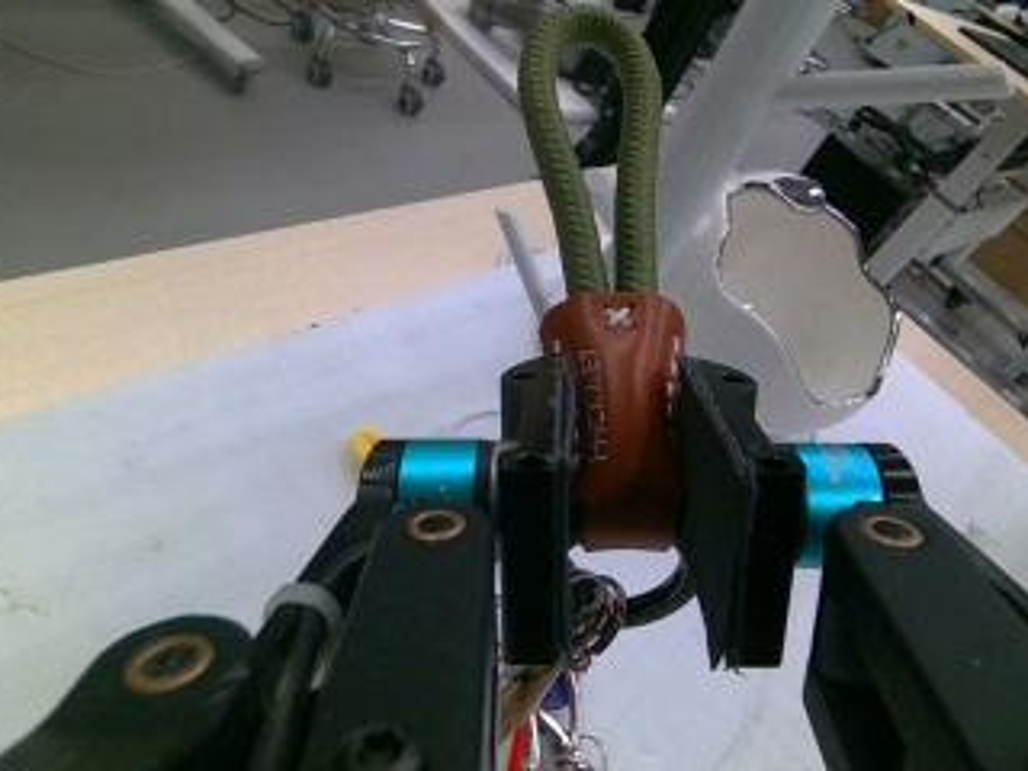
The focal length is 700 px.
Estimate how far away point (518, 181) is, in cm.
175.4
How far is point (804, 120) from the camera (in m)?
3.115
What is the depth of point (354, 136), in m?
1.569
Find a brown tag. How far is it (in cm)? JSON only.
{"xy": [615, 329], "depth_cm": 10.8}
